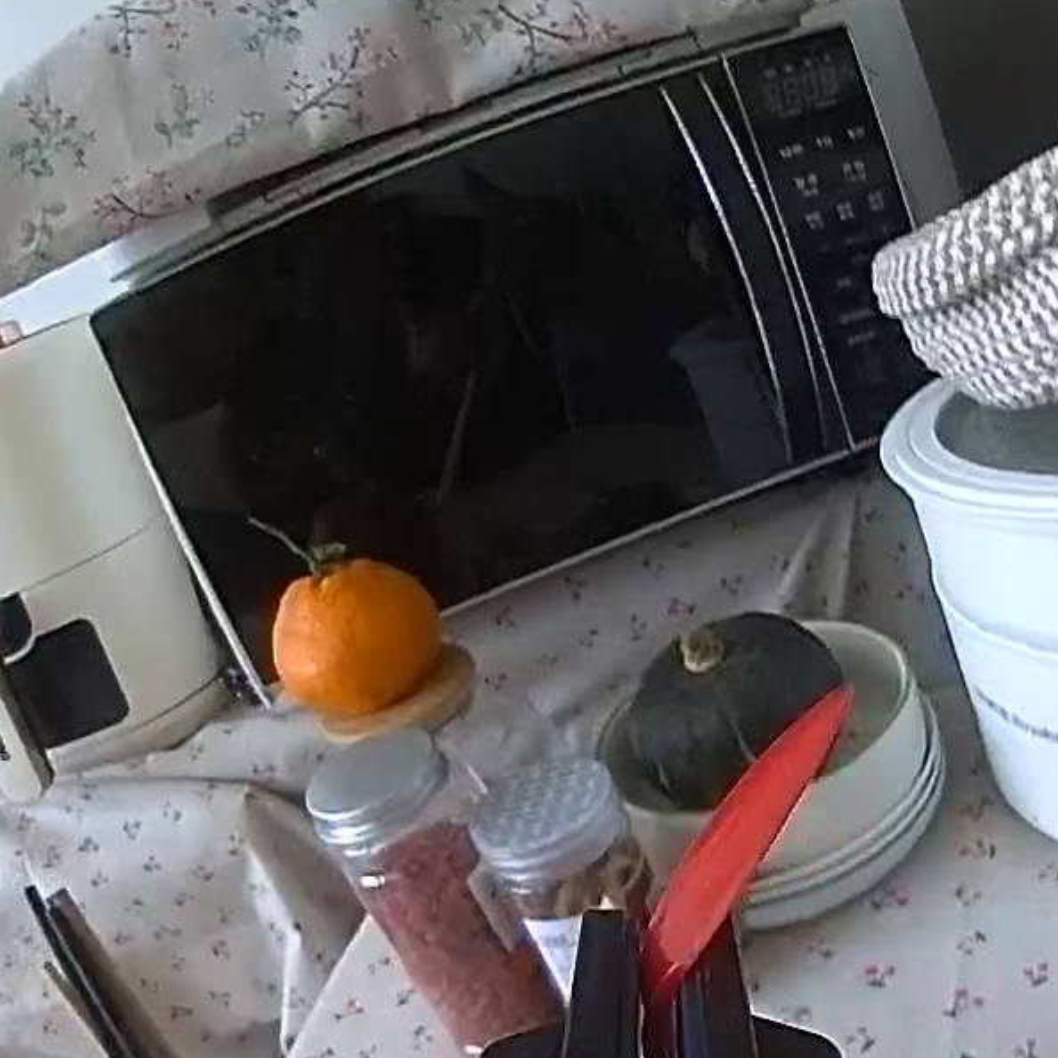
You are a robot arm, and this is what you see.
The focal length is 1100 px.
I'd like to know the width of the squash at (353, 634). Give it in centimetres.
Answer:
8.1cm
Estimate how far from the lens the squash at (353, 634) is. Give it in centimetres.
Answer:
48.8cm
